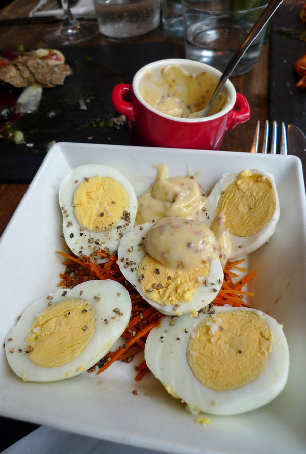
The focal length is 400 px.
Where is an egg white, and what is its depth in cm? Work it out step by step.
Pixel: (200, 394)
Edges: (144, 352), (285, 383)
Span in pixels = √((285 − 144)² + (383 − 352)²) = 144 px
True span ≈ 6.1 cm
Distance from the camera = focal length × true span / span in pixels = 400 × 6.1 / 144 = 16.9 cm
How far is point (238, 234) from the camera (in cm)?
21.5
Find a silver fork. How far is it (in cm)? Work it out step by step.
Pixel: (272, 139)
Edges: (252, 140), (286, 139)
Span in pixels = √((286 − 252)² + (140 − 139)²) = 34 px
True span ≈ 2.3 cm
Distance from the camera = focal length × true span / span in pixels = 400 × 2.3 / 34 = 27.1 cm
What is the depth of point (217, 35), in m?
0.34
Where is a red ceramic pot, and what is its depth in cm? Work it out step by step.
Pixel: (175, 126)
Edges: (112, 104), (246, 121)
Span in pixels = √((246 − 112)² + (121 − 104)²) = 135 px
True span ≈ 7.8 cm
Distance from the camera = focal length × true span / span in pixels = 400 × 7.8 / 135 = 23.1 cm
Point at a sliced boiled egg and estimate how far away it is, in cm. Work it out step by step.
Pixel: (220, 358)
Edges: (145, 354), (287, 364)
Span in pixels = √((287 − 145)² + (364 − 354)²) = 142 px
True span ≈ 6.2 cm
Distance from the camera = focal length × true span / span in pixels = 400 × 6.2 / 142 = 17.5 cm
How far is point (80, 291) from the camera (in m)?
0.20
